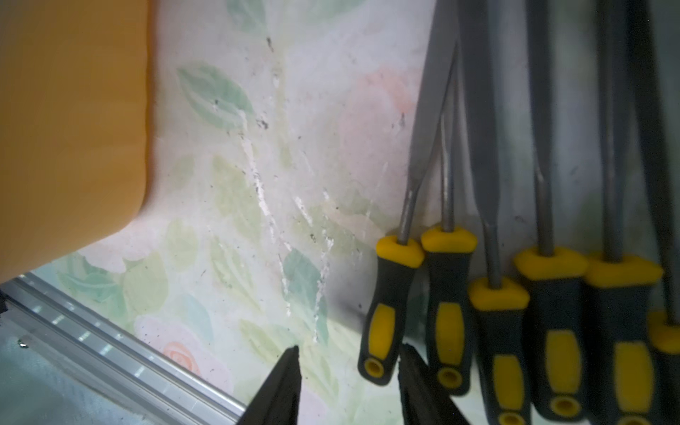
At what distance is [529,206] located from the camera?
77 millimetres

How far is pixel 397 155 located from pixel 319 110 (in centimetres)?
3.2

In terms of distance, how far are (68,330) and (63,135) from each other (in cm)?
20.5

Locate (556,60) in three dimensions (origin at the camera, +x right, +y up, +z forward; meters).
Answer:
(0.059, 0.040, 0.065)

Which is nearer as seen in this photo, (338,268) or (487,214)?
(487,214)

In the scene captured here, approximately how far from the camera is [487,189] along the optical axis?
0.077 m

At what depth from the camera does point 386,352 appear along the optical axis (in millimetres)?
92

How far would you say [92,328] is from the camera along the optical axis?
0.178m

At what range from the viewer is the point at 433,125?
0.078 m

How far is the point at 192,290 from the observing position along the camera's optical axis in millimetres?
134

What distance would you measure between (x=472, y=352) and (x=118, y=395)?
0.276 meters

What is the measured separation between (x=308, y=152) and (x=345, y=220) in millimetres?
28

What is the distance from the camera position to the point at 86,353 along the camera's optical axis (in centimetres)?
19.2

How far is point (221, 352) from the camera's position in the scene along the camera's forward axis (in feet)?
0.475

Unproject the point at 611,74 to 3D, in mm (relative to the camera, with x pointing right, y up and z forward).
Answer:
(71, 35, 62)

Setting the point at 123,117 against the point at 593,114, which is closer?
the point at 593,114

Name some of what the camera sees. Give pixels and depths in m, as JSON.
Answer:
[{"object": "aluminium rail", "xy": [111, 352], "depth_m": 0.182}]

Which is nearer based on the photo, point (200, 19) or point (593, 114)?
point (593, 114)
